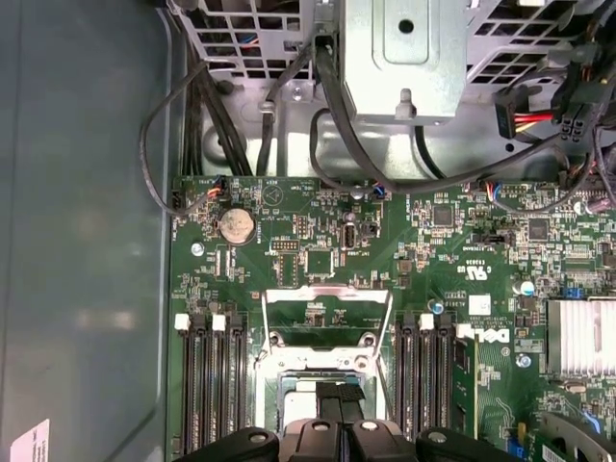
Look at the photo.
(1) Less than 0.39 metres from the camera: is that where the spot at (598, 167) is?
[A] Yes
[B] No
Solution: A
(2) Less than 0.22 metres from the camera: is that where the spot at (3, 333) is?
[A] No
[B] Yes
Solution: B
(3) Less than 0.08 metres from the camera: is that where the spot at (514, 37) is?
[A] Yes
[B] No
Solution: B
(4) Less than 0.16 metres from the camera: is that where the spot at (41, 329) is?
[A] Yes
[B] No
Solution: A
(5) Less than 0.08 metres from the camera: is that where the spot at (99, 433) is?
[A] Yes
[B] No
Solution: B
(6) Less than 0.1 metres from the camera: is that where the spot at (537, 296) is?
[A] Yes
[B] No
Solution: B
